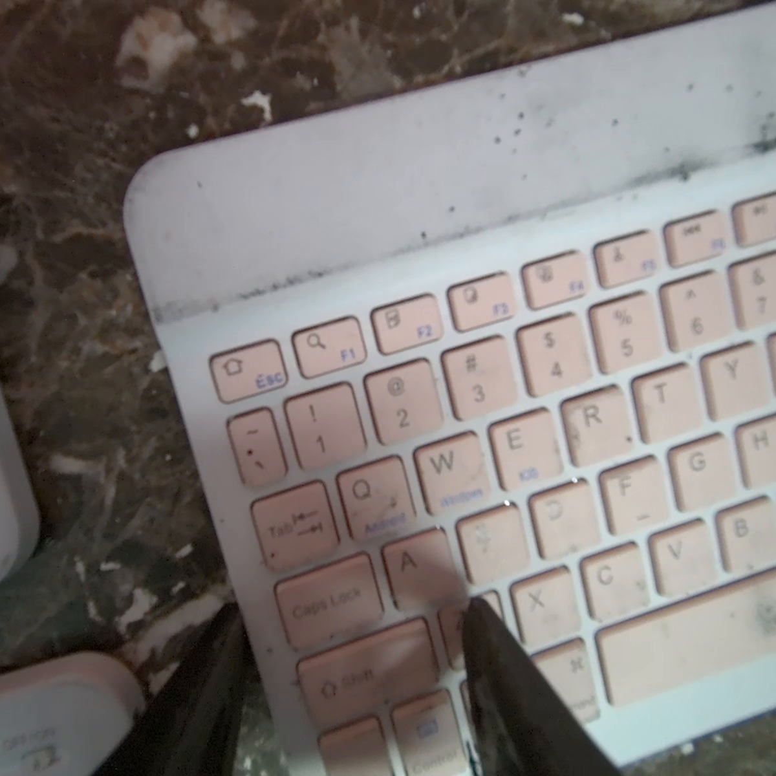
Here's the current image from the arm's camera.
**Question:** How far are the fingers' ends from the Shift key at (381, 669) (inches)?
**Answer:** Estimated at 0.4 in.

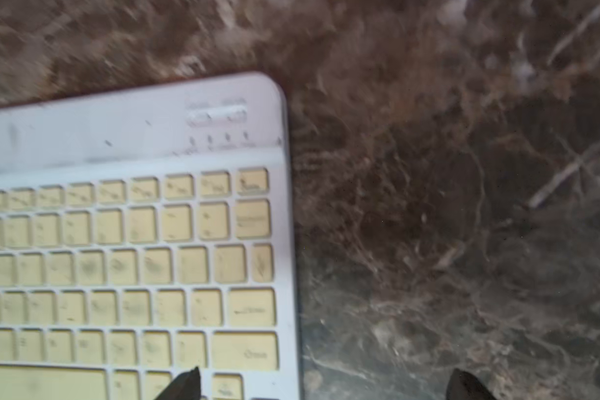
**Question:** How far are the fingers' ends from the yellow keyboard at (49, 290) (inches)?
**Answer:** Estimated at 5.5 in.

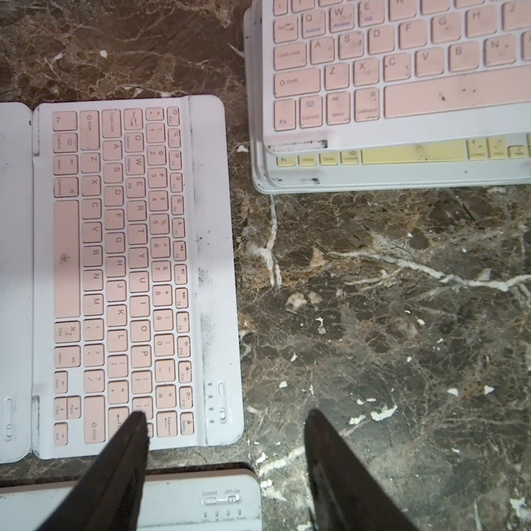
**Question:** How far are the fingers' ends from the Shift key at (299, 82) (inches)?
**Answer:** Estimated at 7.8 in.

